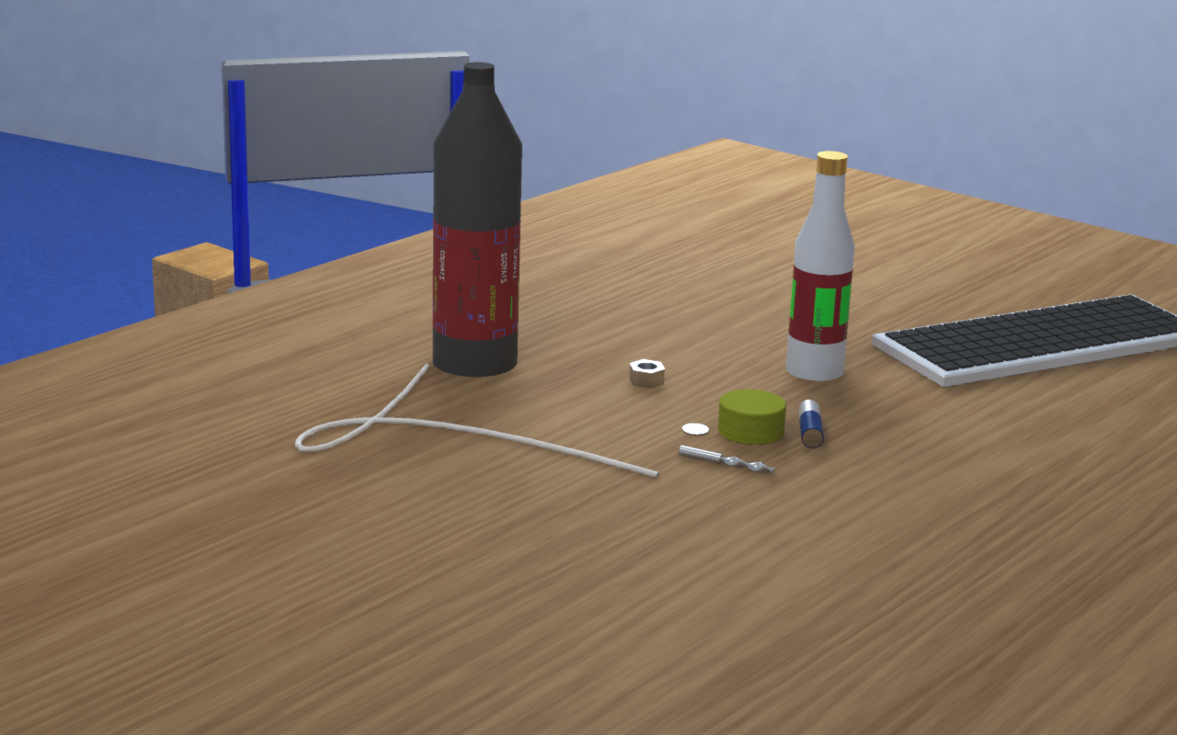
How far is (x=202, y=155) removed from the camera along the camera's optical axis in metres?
5.649

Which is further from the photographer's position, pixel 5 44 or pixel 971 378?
pixel 5 44

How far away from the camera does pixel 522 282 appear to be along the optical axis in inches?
89.81

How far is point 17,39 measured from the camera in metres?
5.821

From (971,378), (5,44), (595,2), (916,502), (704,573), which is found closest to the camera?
(704,573)

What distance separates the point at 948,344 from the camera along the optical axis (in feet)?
6.870

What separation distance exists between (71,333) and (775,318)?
8.604 ft

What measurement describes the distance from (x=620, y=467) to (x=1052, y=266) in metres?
0.823

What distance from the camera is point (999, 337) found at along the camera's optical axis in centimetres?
211.8

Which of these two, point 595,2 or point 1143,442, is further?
point 595,2

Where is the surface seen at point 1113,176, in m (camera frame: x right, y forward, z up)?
(1.190, 4.489, 0.433)

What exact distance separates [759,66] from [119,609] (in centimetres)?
346.9

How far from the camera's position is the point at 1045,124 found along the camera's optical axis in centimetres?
452.0

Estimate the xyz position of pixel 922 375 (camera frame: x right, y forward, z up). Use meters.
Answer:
(0.347, 2.055, -0.008)

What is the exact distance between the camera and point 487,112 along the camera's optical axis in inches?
75.91

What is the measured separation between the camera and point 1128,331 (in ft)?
7.064

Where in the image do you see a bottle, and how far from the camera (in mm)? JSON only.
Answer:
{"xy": [476, 232], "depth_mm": 1951}

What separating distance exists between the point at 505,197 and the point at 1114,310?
728mm
